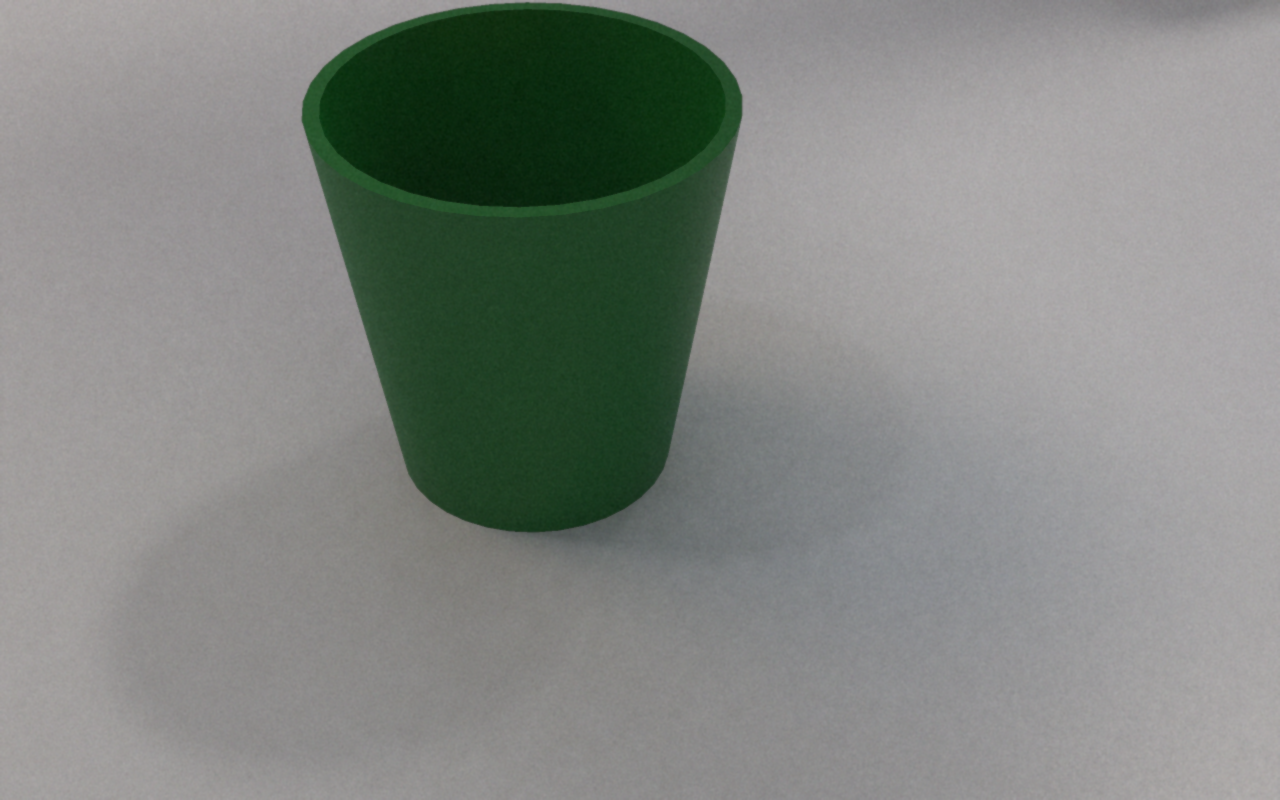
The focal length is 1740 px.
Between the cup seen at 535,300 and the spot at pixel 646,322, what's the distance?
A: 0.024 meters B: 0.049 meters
A
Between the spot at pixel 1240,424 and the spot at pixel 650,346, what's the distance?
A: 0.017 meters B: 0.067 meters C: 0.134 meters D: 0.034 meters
C
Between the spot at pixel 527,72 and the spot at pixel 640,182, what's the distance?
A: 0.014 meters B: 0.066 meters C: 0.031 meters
C
